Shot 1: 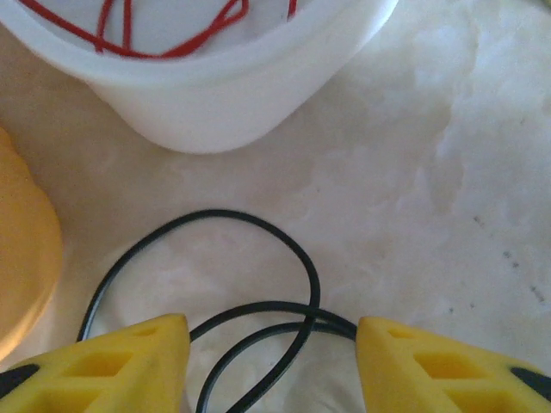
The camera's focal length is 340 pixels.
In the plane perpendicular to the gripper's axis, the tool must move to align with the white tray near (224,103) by 14mm to the left and 57mm up.
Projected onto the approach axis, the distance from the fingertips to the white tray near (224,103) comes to 29mm.
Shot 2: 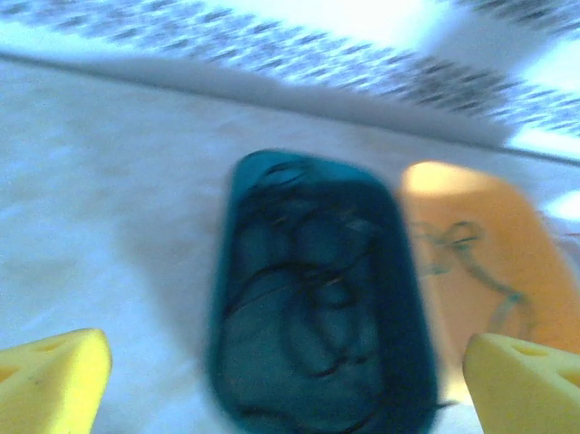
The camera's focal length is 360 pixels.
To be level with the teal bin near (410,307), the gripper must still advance 160mm.
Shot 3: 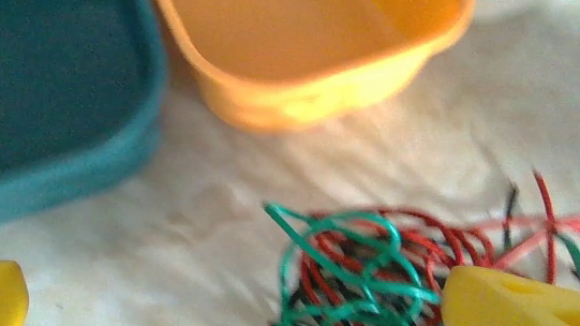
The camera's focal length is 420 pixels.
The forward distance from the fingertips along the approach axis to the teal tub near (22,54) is 207mm.
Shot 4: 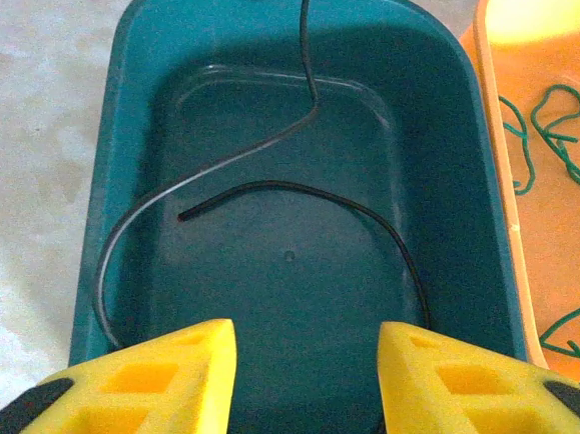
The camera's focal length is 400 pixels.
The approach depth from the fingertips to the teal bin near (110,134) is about 67mm.
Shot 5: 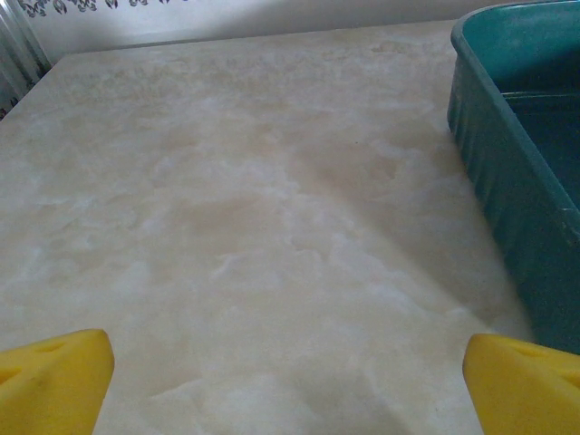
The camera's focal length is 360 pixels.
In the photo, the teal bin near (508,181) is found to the right of the gripper.
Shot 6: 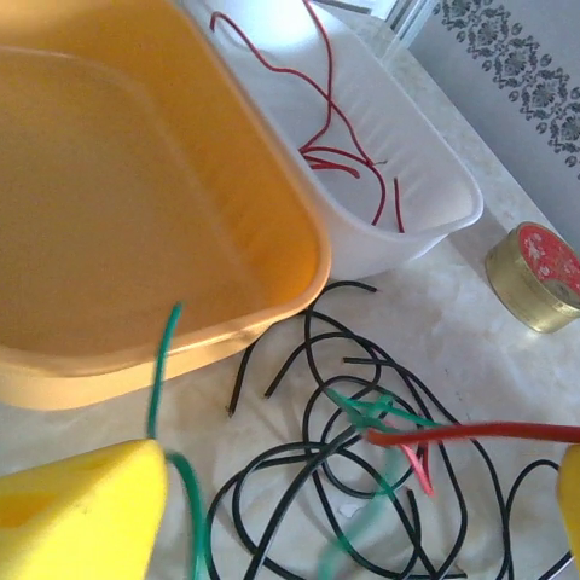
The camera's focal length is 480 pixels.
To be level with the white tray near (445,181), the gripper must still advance 307mm.
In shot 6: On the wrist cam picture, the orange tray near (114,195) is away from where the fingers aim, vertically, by 6mm up.
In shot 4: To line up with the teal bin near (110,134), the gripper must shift left.
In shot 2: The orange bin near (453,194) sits 424mm from the camera.
